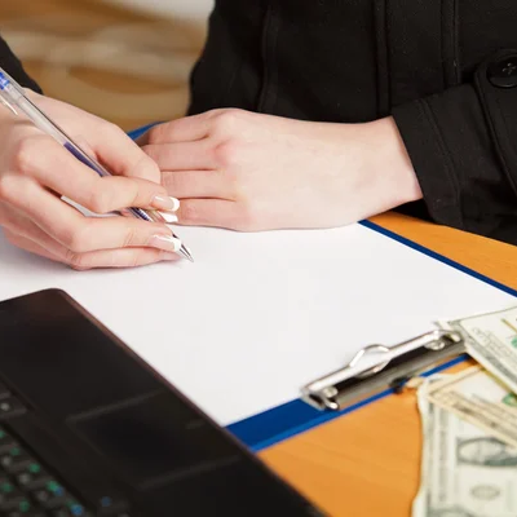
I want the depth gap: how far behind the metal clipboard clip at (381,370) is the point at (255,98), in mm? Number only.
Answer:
295
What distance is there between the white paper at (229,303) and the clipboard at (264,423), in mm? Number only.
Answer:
95
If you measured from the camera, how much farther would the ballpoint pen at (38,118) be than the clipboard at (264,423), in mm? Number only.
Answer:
113
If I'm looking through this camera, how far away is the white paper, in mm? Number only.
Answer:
779
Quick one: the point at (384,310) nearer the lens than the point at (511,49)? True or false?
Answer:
true
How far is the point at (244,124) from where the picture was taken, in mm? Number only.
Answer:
870
